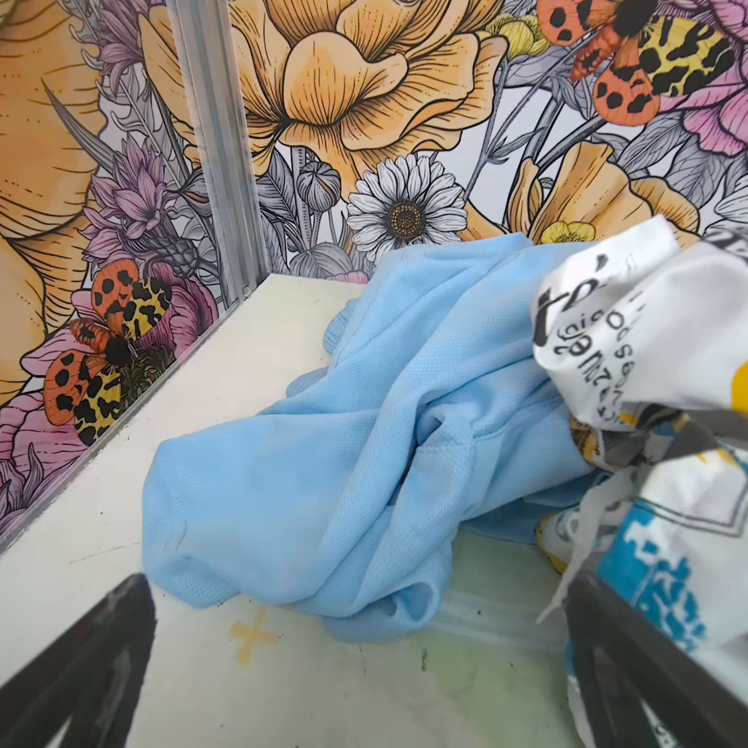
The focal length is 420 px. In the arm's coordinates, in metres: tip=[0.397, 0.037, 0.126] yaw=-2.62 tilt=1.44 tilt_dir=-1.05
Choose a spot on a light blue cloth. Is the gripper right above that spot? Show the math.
Light blue cloth: pixel (308, 505)
Spot straight below the gripper: below the image
Offset right in the image ≈ -0.029 m
Offset up in the image ≈ 0.096 m
Image right, in the arm's axes = (cos(yaw), sin(yaw)) = (cos(-2.62), sin(-2.62)) = (-0.867, -0.498)
Image up, in the arm's axes = (-sin(yaw), cos(yaw)) = (0.498, -0.867)
Move = offset right · image right + offset up · image up = -0.029 · (-0.867, -0.498) + 0.096 · (0.498, -0.867) = (0.073, -0.069) m
Target = tip + move = (0.397, 0.037) + (0.073, -0.069) = (0.470, -0.032) m
Distance to move = √(0.073² + (-0.069)²) = 0.100 m
Lined up (within 0.02 m)? 0.100 ≥ 0.02, so no
